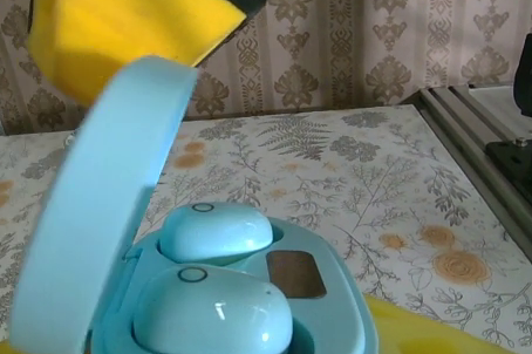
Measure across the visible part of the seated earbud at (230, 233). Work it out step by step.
Physical span: about 2.1 cm
Endpoints: (161, 233), (272, 233)
Span in pixels = 272 - 161 = 111 px
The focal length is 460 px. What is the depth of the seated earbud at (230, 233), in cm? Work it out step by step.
Depth = focal length * physical span / span in pixels = 460 * 2.1 / 111 = 8.7 cm
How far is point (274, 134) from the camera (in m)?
0.62
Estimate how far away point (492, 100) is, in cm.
63.1
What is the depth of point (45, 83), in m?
0.76
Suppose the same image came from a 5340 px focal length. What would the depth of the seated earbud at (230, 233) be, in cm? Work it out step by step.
Depth = focal length * physical span / span in pixels = 5340 * 2.1 / 111 = 101.0 cm
